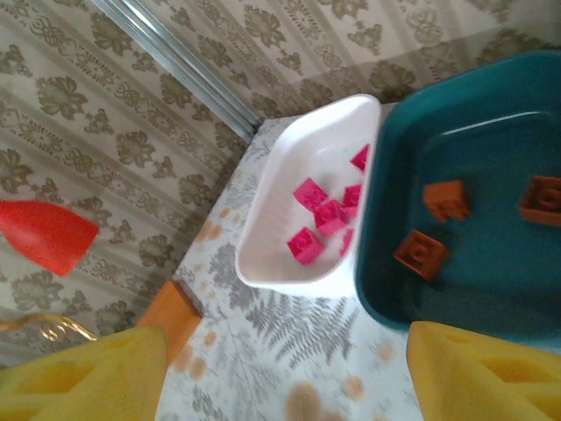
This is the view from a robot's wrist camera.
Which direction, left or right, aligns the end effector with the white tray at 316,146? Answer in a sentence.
Horizontally, the white tray at 316,146 is offset from the gripper to the right.
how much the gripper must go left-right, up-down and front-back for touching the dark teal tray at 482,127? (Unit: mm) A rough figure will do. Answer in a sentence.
The displacement from the fingertips to the dark teal tray at 482,127 in the end-effector frame is 205 millimetres to the right, 2 millimetres up and 278 millimetres forward.
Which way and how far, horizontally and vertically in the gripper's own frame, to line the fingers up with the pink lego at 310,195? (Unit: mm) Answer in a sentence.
To center the pink lego at 310,195 on the tool axis, the gripper moves 36 millimetres to the right and 94 millimetres down.
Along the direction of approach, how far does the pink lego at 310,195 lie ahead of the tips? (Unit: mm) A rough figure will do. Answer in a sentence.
For the fingertips to be even with the pink lego at 310,195, the arm must advance 329 millimetres.
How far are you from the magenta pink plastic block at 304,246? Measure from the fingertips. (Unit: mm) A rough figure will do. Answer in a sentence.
From the end effector fingertips to the magenta pink plastic block at 304,246 it is 304 millimetres.
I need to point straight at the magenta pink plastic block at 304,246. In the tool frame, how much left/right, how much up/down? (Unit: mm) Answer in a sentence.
To center the magenta pink plastic block at 304,246 on the tool axis, the gripper moves 26 millimetres to the right and 133 millimetres down.
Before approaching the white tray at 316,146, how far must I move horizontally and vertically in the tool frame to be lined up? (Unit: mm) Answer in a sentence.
Aligning the claw with the white tray at 316,146 in the gripper's frame takes 51 millimetres to the right and 55 millimetres down.
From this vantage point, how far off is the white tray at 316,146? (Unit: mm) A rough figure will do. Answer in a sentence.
The z-distance from the camera to the white tray at 316,146 is 494 millimetres.
